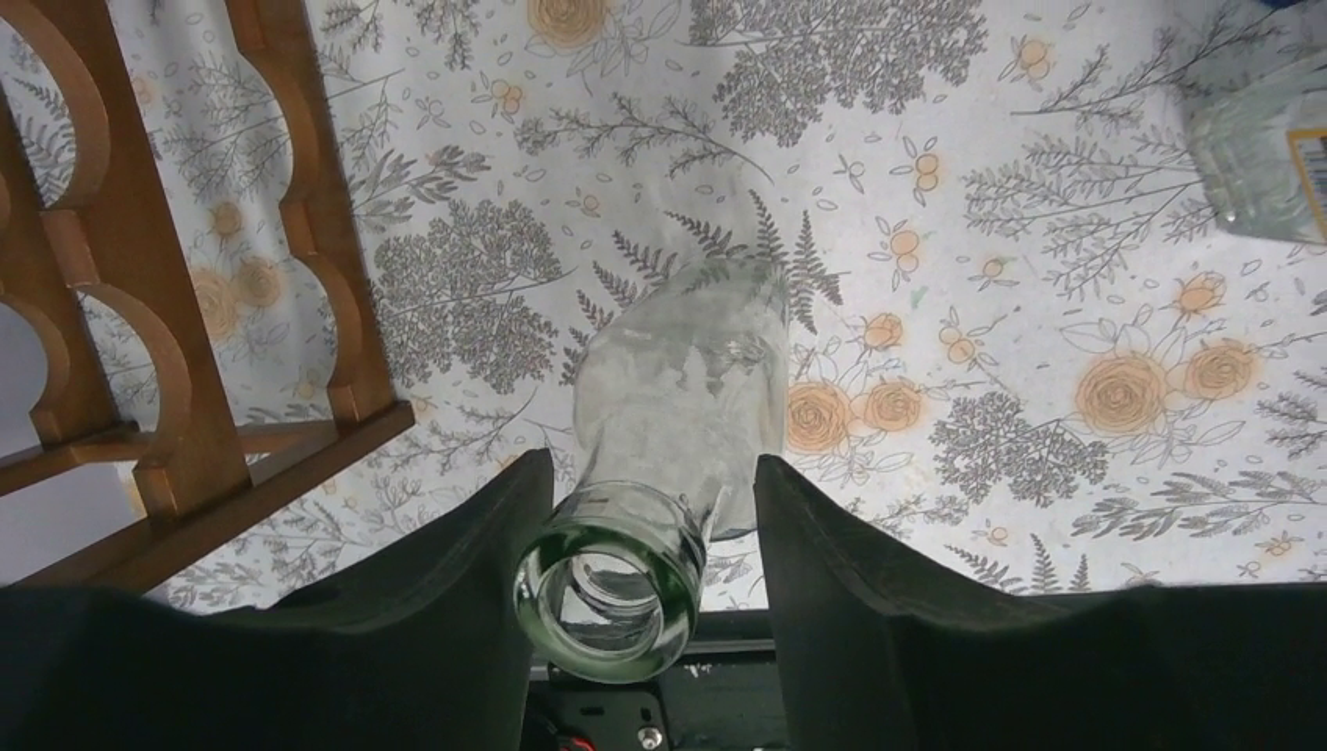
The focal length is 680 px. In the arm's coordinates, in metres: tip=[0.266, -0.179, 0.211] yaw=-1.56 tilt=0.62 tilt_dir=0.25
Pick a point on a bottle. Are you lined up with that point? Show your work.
Bottle: at (1260, 129)
Where the gripper would land if lowered straight down: (657, 467)
Error right in the picture ≈ 0.196 m
Error up in the picture ≈ 0.083 m
Picture right, in the arm's axes = (cos(yaw), sin(yaw)) = (cos(-1.56), sin(-1.56)) = (0.011, -1.000)
Picture up, in the arm's axes = (-sin(yaw), cos(yaw)) = (1.000, 0.011)
Move = error right · picture right + error up · picture up = 0.196 · (0.011, -1.000) + 0.083 · (1.000, 0.011) = (0.085, -0.195) m
Goal = tip + move = (0.266, -0.179) + (0.085, -0.195) = (0.351, -0.374) m
Distance to move = √(0.085² + (-0.195)²) = 0.213 m
Lined up (within 0.02 m)? 0.213 ≥ 0.02, so no
